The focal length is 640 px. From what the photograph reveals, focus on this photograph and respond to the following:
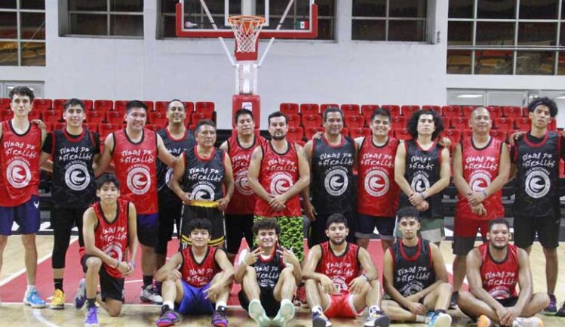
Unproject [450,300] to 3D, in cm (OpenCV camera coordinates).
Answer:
(150, 122, 563)

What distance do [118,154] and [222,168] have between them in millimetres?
932

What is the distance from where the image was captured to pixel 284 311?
4.85m

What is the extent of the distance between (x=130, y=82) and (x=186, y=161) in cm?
961

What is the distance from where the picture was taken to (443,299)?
4.97m

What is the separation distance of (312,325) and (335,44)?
423 inches

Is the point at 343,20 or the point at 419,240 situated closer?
the point at 419,240

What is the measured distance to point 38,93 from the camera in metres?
15.4

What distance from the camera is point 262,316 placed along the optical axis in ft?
16.1

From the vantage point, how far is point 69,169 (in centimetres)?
544

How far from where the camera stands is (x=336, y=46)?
1479 cm

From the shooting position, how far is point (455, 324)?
517 centimetres

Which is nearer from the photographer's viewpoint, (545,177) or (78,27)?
(545,177)

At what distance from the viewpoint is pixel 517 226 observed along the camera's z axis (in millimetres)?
5586

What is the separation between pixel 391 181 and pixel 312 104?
27.7 feet

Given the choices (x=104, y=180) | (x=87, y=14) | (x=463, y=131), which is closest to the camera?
(x=104, y=180)

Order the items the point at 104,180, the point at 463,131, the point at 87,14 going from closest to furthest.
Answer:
the point at 104,180
the point at 463,131
the point at 87,14

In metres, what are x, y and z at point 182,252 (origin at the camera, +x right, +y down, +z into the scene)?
(-0.85, 0.75, 5.36)

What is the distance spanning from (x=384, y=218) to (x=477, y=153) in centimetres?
100

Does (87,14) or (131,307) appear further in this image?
(87,14)

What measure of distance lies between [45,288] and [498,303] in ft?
13.8

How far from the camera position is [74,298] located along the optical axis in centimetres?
581

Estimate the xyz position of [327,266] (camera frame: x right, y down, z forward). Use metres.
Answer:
(0.38, 0.86, 5.29)
